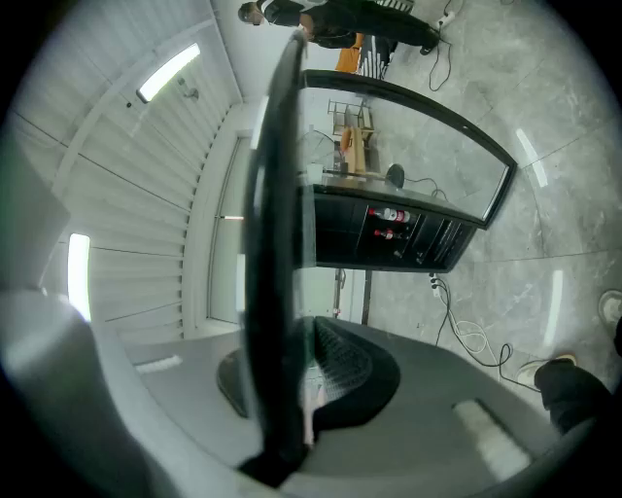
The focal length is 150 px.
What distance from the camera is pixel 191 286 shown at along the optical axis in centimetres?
181.2

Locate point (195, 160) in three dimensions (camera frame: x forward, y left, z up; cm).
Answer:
(181.8, 193.2, 139.3)

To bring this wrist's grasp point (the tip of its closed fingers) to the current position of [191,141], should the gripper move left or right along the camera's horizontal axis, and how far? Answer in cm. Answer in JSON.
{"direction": "left", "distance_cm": 189.8}

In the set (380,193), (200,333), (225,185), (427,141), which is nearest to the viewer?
(380,193)

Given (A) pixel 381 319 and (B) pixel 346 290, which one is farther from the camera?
(B) pixel 346 290

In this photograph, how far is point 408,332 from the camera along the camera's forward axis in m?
1.050

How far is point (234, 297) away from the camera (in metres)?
2.110

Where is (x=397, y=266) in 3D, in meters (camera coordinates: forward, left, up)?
(0.716, -0.452, -0.114)

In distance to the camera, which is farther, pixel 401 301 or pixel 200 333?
pixel 200 333

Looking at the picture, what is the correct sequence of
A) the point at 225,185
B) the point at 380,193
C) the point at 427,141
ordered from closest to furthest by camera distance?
the point at 380,193 → the point at 427,141 → the point at 225,185

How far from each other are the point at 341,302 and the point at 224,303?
1.891 m

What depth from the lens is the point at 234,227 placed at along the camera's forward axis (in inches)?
88.47

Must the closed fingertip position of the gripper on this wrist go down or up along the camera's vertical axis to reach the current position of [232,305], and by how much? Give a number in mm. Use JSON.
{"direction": "down", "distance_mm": 918}

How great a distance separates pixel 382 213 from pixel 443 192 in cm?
63.5

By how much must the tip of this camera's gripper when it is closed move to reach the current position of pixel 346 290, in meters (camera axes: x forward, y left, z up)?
(1.914, -0.479, -0.587)

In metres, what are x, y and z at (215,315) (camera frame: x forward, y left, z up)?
(2.050, 1.647, -1.173)

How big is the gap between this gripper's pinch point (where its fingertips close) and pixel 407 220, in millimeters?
816

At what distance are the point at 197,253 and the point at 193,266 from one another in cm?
21.8

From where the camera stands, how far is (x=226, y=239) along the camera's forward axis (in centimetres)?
221.5

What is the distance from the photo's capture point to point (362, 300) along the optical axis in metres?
1.966

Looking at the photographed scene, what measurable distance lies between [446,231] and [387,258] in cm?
42.0

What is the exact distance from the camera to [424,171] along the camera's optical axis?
3.326 ft

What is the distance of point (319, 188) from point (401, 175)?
4.430 feet

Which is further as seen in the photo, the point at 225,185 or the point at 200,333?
the point at 225,185

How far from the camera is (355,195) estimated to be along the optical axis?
461 mm

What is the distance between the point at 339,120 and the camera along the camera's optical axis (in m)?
2.270

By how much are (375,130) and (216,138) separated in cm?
290.3
